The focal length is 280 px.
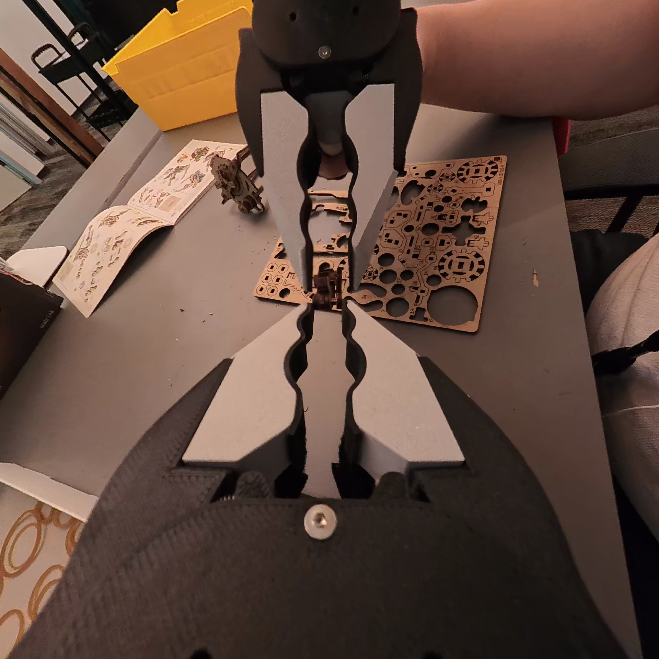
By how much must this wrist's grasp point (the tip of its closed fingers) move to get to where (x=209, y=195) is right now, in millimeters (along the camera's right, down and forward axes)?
(-156, -161, 209)

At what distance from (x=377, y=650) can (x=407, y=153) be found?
336 mm

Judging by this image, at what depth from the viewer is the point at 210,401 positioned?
8.0 cm

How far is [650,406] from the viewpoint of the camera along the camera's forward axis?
155mm

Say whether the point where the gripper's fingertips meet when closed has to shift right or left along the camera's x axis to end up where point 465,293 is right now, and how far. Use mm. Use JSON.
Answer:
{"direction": "right", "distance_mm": 95}

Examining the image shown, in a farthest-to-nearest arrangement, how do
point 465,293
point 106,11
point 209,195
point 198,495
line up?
point 106,11, point 209,195, point 465,293, point 198,495

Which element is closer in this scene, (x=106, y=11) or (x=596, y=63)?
(x=596, y=63)

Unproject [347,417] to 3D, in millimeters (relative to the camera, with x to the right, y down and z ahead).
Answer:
(5, 25, 79)

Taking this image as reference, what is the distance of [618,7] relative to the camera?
190 millimetres

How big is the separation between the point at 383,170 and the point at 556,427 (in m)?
0.160

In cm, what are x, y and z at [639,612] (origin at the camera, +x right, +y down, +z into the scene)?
(20.7, 18.9, 18.5)

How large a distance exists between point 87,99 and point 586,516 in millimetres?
5954

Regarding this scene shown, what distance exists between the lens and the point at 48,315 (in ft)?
1.096

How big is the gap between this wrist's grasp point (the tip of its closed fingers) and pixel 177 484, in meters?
0.109

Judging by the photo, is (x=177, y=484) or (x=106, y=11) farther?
(x=106, y=11)

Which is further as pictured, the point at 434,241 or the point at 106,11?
the point at 106,11

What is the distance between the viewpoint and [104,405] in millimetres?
250

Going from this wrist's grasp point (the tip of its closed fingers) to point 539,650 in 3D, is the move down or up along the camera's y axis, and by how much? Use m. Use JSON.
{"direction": "down", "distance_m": 0.058}

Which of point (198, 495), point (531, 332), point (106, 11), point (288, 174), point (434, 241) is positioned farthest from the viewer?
point (106, 11)

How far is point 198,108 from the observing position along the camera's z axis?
0.458 meters

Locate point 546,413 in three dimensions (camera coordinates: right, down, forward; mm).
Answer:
(116, 45, 147)

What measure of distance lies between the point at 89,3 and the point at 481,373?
3.073 meters

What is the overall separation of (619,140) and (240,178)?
1.445 ft

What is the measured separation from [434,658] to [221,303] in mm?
262

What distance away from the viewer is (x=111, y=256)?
13.42 inches

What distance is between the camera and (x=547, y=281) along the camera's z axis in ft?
0.584

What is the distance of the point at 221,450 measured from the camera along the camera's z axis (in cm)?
6.7
